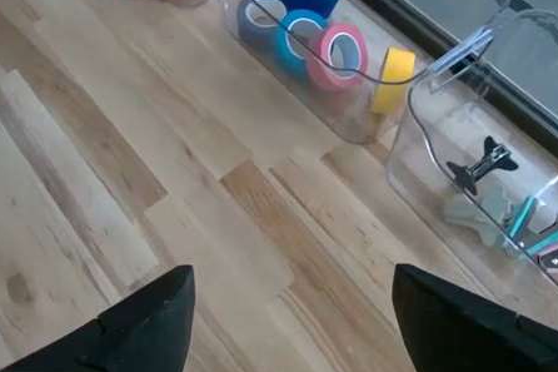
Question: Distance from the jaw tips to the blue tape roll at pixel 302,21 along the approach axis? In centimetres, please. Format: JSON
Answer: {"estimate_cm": 35.4}

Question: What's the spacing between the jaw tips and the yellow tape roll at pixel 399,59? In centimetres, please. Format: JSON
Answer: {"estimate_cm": 32.4}

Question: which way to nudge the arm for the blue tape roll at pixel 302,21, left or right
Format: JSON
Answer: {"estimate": "right"}

